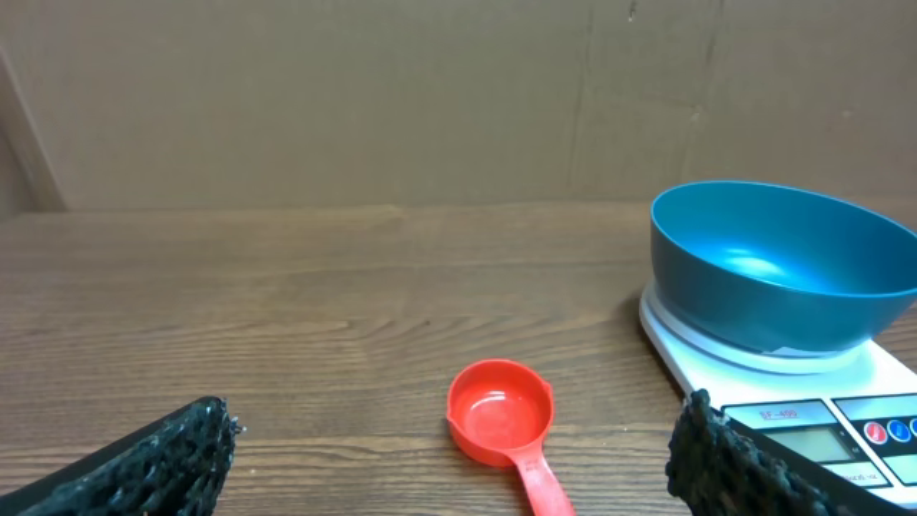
**Question:** Starting from the centre of the picture, which direction leads toward the bowl at x=784, y=265, left or right?
**Answer:** right

**Question:** To slide the bowl at x=784, y=265 to the nearest side edge of the photo, which way should it move, left or right?
**Answer:** right

